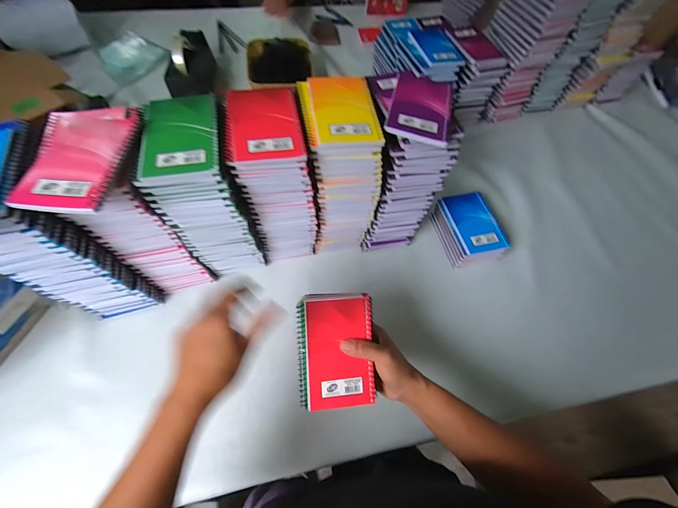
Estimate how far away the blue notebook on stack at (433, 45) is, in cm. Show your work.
Edges: (408, 32), (464, 62)
Real span ~ 13.9 cm
Span in the image = sqrt((464 - 408)**2 + (62 - 32)**2) = 64 px
Focal length ~ 310 px
Depth = focal length * real span / span in the image = 310 * 13.9 / 64 = 67.3 cm
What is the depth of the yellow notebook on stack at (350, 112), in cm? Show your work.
Edges: (307, 80), (383, 145)
Real span ~ 12.9 cm
Span in the image = sqrt((383 - 307)**2 + (145 - 80)**2) = 100 px
Depth = focal length * real span / span in the image = 310 * 12.9 / 100 = 40.0 cm
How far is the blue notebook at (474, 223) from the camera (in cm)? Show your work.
Edges: (459, 194), (489, 252)
Real span ~ 12.4 cm
Span in the image = sqrt((489 - 459)**2 + (252 - 194)**2) = 65 px
Depth = focal length * real span / span in the image = 310 * 12.4 / 65 = 59.1 cm
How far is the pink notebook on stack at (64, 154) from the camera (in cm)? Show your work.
Edges: (5, 203), (138, 111)
Real span ~ 17.5 cm
Span in the image = sqrt((138 - 5)**2 + (203 - 111)**2) = 162 px
Depth = focal length * real span / span in the image = 310 * 17.5 / 162 = 33.5 cm
